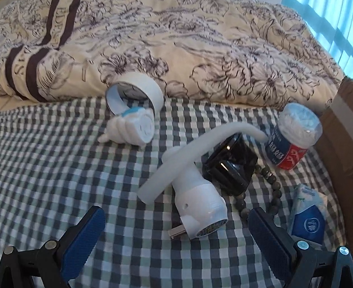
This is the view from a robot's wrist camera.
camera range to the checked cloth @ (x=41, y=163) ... 7.5 inches
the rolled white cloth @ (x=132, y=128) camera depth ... 7.5 inches
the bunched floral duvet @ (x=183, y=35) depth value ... 12.2 inches
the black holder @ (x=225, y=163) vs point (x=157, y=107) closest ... the black holder @ (x=225, y=163)
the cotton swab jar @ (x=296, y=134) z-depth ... 6.9 inches
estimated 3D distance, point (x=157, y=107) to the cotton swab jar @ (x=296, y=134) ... 7.1 inches
